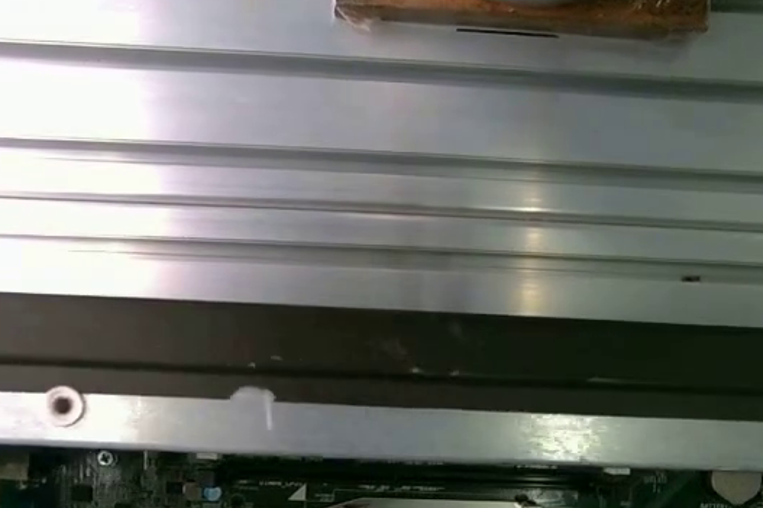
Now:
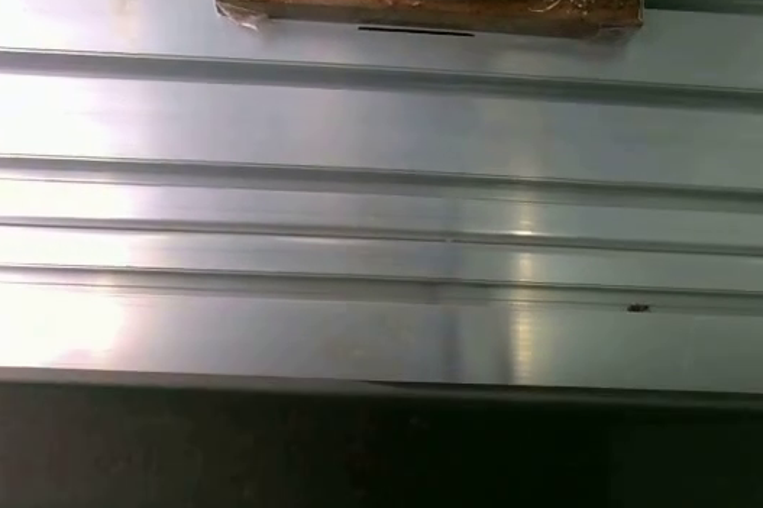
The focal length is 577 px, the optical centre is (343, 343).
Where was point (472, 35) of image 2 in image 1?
[556, 36]
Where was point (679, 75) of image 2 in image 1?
[735, 74]
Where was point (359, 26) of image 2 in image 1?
[457, 28]
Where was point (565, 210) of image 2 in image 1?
[630, 193]
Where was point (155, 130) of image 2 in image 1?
[279, 120]
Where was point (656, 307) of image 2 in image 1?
[704, 278]
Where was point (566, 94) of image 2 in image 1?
[635, 90]
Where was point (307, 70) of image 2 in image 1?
[411, 67]
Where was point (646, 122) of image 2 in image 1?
[703, 115]
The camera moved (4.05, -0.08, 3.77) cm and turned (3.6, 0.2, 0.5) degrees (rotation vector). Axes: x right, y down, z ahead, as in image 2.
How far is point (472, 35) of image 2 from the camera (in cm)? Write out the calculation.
Match in image 1: (556, 36)
Lens distortion: small
With the camera's turn undone = (556, 36) rotated by (-3.6, -0.2, -0.5) degrees = (545, 80)
Disparity in x = 545 - 472 = 73 px
Pixels from centre = 545 - 343 = 202 px
Depth = (focal length * move right - pixels from centre * move ahead) / disparity = (577 * 4.05 - 202 * 3.77) / 73 = (2336.85 - 761.54) / 73 = 1575.31 / 73 = 21.6 cm
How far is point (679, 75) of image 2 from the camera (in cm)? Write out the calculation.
Match in image 1: (735, 74)
Lens distortion: small
With the camera's turn undone = (735, 74) rotated by (-3.6, -0.2, -0.5) degrees = (720, 114)
Disparity in x = 720 - 679 = 41 px
Pixels from centre = 720 - 343 = 377 px
Depth = (focal length * move right - pixels from centre * move ahead) / disparity = (577 * 4.05 - 377 * 3.77) / 41 = (2336.85 - 1421.29) / 41 = 915.56 / 41 = 22.3 cm
